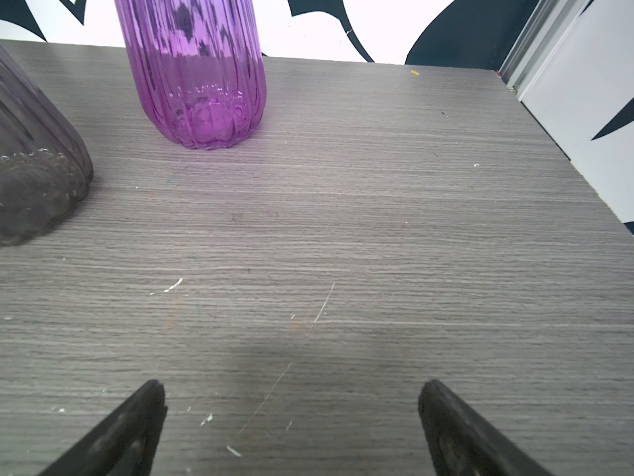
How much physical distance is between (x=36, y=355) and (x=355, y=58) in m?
0.449

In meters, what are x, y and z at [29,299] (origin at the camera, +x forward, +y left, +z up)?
(0.140, 0.168, -0.033)

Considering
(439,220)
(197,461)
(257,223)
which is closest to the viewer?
(197,461)

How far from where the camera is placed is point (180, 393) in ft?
0.411

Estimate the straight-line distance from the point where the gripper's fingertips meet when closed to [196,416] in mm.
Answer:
62

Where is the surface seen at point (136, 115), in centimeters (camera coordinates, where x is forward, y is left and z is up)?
(24.9, 17.9, 11.3)

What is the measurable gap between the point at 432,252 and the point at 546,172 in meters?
0.164

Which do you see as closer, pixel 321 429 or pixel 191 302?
pixel 321 429

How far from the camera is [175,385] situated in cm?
12.7

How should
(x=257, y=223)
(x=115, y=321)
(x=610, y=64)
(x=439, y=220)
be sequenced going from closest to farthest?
(x=115, y=321) < (x=257, y=223) < (x=439, y=220) < (x=610, y=64)

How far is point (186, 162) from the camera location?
0.717 feet

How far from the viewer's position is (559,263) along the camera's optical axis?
0.205m

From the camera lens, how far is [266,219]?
195 mm

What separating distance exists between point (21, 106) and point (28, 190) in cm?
4.4

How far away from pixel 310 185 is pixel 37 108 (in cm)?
17.9

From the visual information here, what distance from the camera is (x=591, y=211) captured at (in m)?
0.243

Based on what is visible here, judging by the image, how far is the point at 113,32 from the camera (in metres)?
0.345

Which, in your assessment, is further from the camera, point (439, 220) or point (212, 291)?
point (439, 220)

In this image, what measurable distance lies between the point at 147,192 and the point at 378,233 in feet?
0.585

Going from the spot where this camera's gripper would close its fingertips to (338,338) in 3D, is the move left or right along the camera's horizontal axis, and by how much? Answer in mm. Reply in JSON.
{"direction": "right", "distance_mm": 21}

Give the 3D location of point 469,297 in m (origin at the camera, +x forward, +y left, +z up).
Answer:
(0.179, -0.096, -0.036)

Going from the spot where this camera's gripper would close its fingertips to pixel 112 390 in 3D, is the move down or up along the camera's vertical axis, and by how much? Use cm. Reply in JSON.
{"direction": "down", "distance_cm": 1.9}

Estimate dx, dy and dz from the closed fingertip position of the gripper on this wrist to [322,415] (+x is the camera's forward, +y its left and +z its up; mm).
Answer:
(36, -11, -29)

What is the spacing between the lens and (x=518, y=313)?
0.177 metres

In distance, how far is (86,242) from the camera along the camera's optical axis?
166 mm

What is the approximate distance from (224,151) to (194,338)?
6.10 inches
